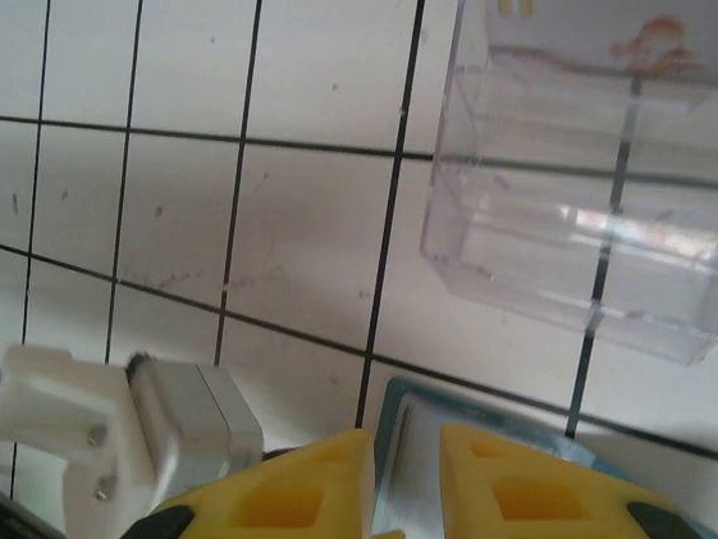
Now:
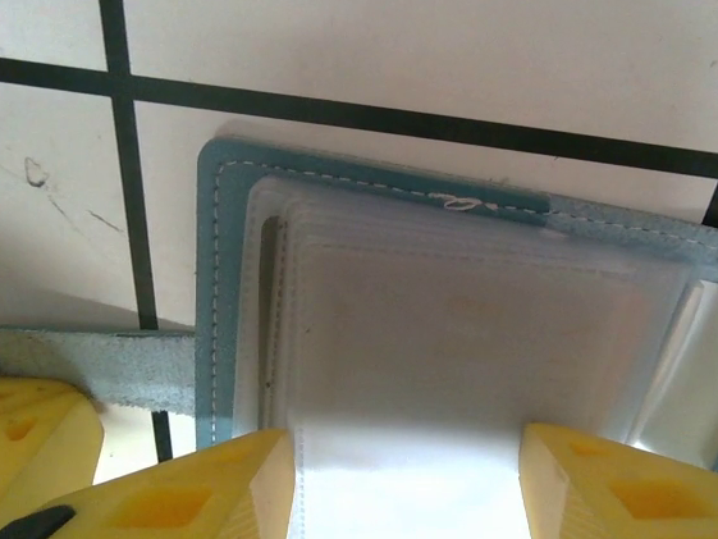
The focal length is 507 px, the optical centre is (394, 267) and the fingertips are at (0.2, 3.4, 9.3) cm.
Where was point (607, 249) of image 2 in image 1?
[524, 438]
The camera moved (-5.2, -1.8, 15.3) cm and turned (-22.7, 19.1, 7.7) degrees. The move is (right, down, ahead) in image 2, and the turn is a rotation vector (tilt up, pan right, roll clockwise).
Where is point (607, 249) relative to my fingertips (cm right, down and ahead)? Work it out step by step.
Same point in image 1: (524, 438)
Lens distortion: small
With the camera's turn undone = (524, 438) rotated by (22.7, -19.1, -7.7) degrees = (355, 222)
Shift in x = 355 - 607 = -252 px
Pixels from centre = 355 - 394 = -39 px
Depth = (focal length * move right - pixels from centre * move ahead) / shift = (507 * (-5.2) - (-39) * 15.3) / (-252) = (-2636.4 - (-596.7)) / (-252) = -2039.7 / (-252) = 8.1 cm
Right of the camera = (x - centre x) * depth / focal length = (607 - 394) * 8.1 / 507 = 3.4 cm
Down from the camera = (y - centre y) * depth / focal length = (249 - 267) * 8.1 / 507 = -0.3 cm
Offset = (right, down, depth) - fingertips = (3.4, -0.3, 8.1) - (0.2, 3.4, 9.3) = (3.2, -3.7, -1.2) cm
Is that point where the fingertips would close? no
